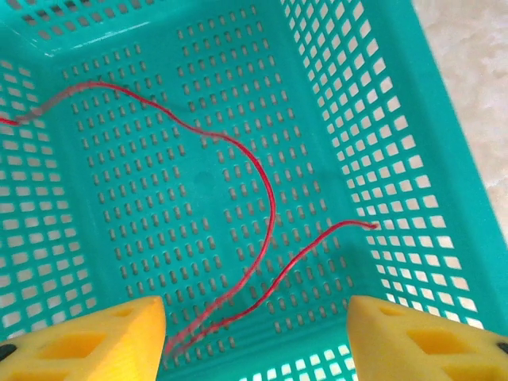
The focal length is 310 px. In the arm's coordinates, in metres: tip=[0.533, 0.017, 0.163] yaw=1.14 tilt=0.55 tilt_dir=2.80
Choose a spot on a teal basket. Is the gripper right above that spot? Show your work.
Teal basket: at (124, 206)
Where the gripper would land: (263, 259)
Error right in the picture ~ -0.108 m
Error up in the picture ~ 0.041 m
Picture right, in the arm's axes = (cos(yaw), sin(yaw)) = (cos(1.14), sin(1.14)) = (0.418, 0.909)
Picture up, in the arm's axes = (-sin(yaw), cos(yaw)) = (-0.909, 0.418)
Move = error right * picture right + error up * picture up = -0.108 * (0.418, 0.909) + 0.041 * (-0.909, 0.418) = (-0.082, -0.081) m
Target = tip + move = (0.533, 0.017) + (-0.082, -0.081) = (0.451, -0.064) m
Length of the move = sqrt((-0.082)**2 + (-0.081)**2) = 0.115 m
Lined up (within 0.02 m)? 0.115 >= 0.02, so no
